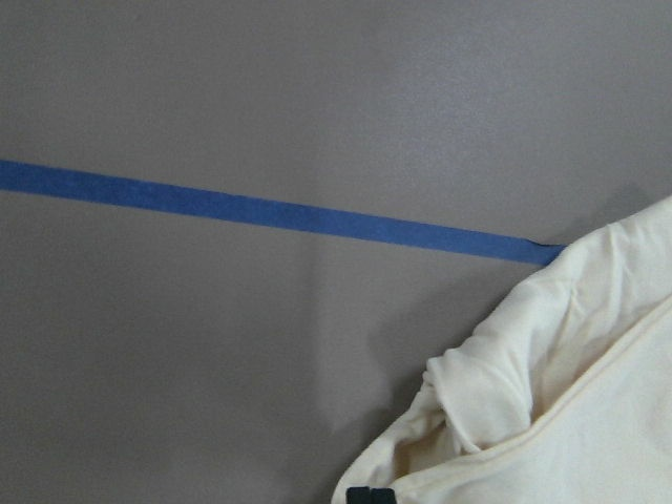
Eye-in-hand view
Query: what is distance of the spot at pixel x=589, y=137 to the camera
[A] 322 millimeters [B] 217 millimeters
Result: B
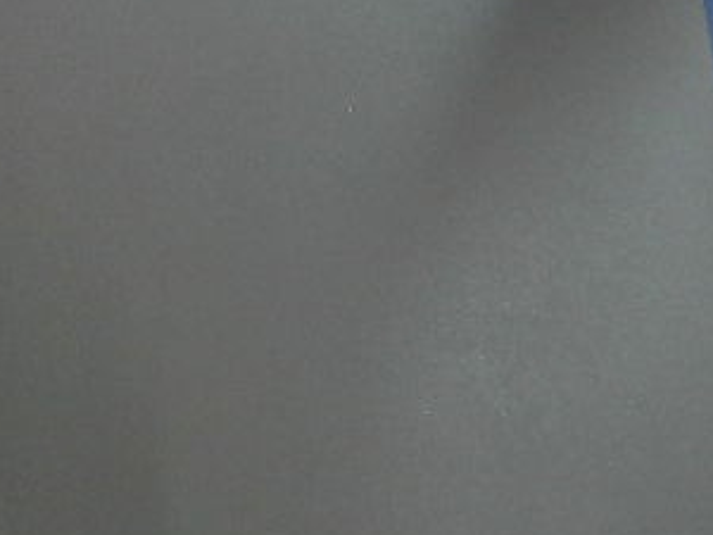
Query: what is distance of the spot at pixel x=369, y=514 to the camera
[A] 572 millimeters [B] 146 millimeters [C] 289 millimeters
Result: C
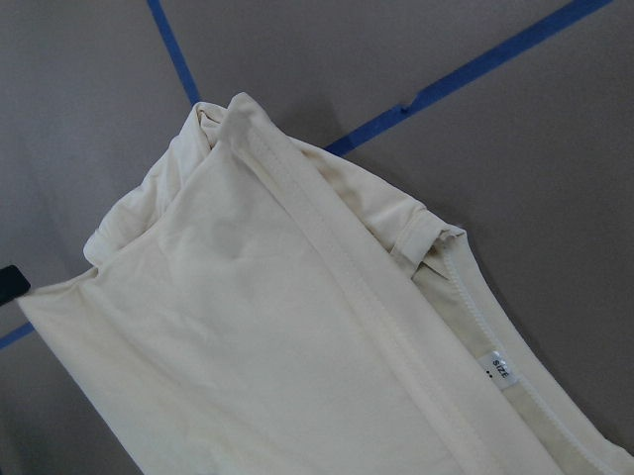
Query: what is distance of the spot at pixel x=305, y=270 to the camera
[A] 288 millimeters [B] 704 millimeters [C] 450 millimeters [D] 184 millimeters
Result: A
